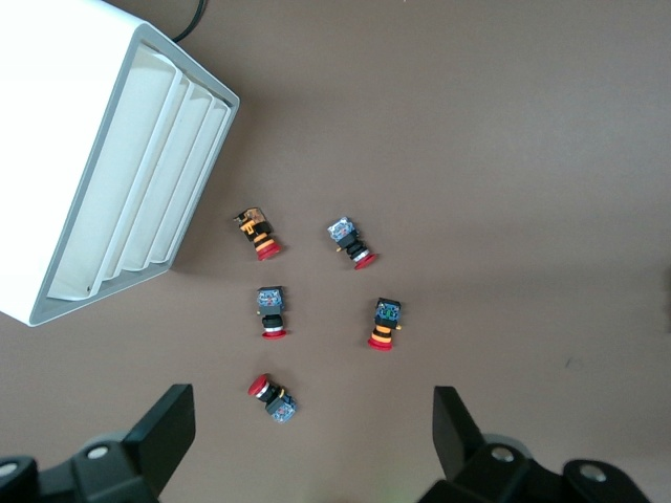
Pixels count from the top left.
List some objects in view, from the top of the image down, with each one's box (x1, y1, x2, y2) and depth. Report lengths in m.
- white plastic box: [0, 0, 239, 326], 0.350 m
- small toy figure: [234, 207, 281, 261], 0.588 m
- small toy figure: [328, 217, 376, 270], 0.593 m
- small toy figure: [257, 286, 287, 340], 0.611 m
- small toy figure: [368, 298, 402, 351], 0.607 m
- small toy figure: [248, 374, 297, 423], 0.644 m

